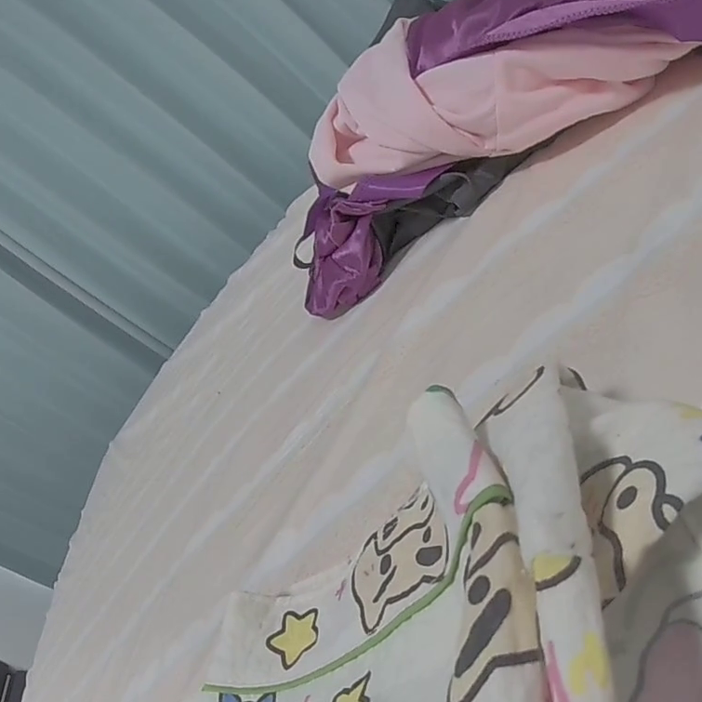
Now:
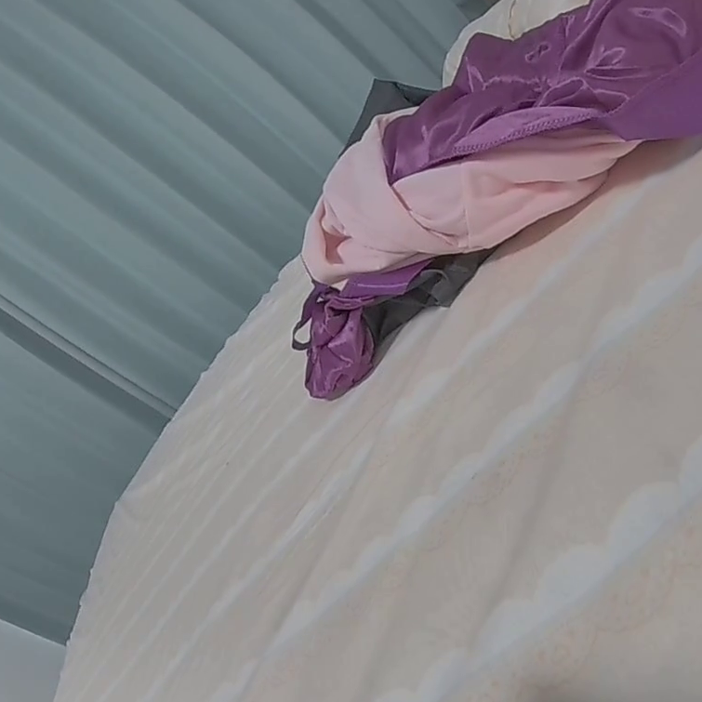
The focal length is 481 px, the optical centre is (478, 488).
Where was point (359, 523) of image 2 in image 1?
[356, 442]
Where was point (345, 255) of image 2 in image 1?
[357, 156]
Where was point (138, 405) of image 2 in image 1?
[136, 346]
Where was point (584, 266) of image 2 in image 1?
[631, 165]
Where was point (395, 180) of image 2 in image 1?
[419, 73]
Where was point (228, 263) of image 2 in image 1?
[235, 203]
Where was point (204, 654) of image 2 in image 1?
[179, 591]
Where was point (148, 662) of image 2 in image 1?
[125, 601]
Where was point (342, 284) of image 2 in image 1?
[352, 187]
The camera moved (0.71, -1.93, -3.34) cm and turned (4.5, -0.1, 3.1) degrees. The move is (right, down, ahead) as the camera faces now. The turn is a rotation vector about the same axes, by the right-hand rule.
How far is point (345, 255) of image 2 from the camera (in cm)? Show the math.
Same point in image 1: (357, 156)
Lens distortion: too large to triangulate
Depth ≈ 30.2 cm
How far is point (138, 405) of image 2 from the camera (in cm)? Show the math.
Same point in image 1: (136, 346)
Lens distortion: too large to triangulate
Depth ≈ 142.6 cm
